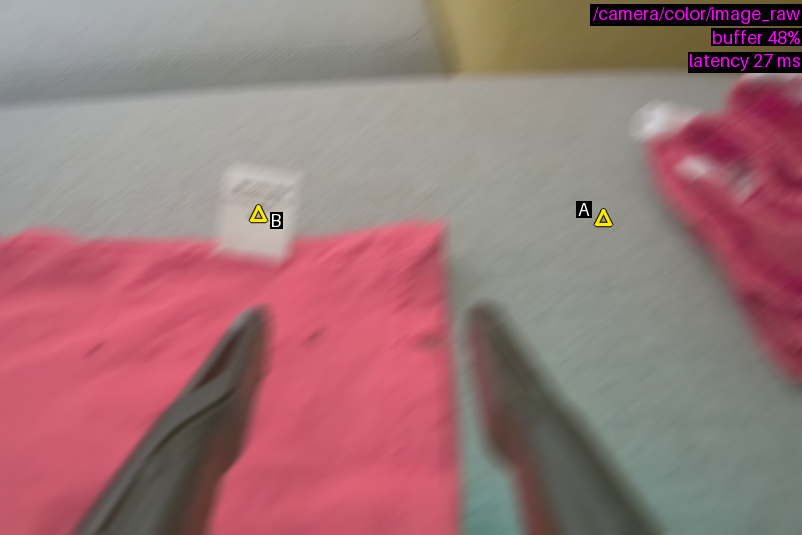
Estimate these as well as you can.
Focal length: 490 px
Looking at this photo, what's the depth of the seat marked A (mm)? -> 206
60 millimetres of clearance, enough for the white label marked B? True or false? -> true
